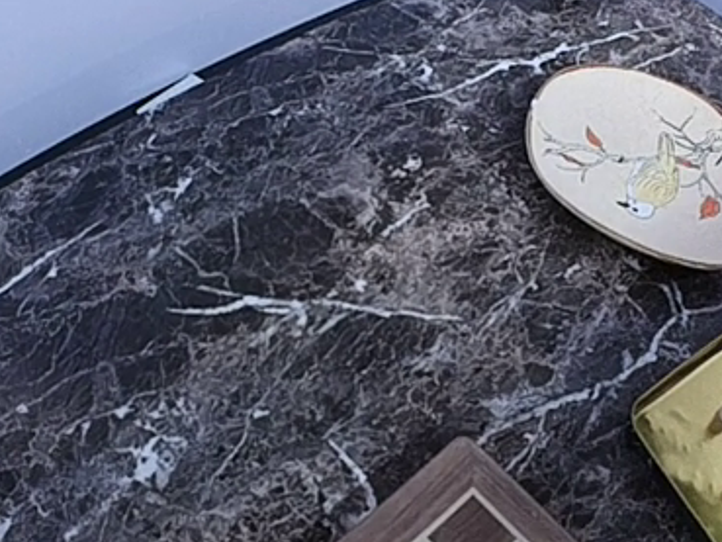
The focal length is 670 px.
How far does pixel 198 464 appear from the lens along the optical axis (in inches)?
13.03

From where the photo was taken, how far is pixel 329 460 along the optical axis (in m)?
0.34

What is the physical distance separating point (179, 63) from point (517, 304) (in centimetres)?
32.7

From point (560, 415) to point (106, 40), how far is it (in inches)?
15.73

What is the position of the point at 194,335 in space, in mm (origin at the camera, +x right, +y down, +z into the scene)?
(-95, 37, 376)

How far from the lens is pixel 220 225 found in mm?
422

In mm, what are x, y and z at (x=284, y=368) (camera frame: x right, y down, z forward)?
(-42, 54, 367)

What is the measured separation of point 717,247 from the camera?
0.42 meters

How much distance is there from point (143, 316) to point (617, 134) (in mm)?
363

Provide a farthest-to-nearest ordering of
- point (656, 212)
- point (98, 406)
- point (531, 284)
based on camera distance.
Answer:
point (656, 212) → point (531, 284) → point (98, 406)

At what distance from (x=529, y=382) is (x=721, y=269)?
0.18m

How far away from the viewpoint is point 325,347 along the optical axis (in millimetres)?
377

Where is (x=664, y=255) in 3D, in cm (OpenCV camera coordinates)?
(19.1, -1.1, 39.4)

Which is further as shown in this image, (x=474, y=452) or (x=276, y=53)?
(x=276, y=53)

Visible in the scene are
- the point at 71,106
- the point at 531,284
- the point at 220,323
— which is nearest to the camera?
the point at 220,323

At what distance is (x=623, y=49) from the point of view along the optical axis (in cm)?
57.0

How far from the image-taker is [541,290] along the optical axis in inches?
16.01

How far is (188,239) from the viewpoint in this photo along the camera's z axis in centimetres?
41.4

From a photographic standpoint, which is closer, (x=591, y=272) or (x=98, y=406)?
(x=98, y=406)

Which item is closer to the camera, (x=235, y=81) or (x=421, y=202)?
(x=421, y=202)

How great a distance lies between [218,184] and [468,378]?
0.21 metres

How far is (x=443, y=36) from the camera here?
1.826 ft

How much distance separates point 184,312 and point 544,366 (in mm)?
212
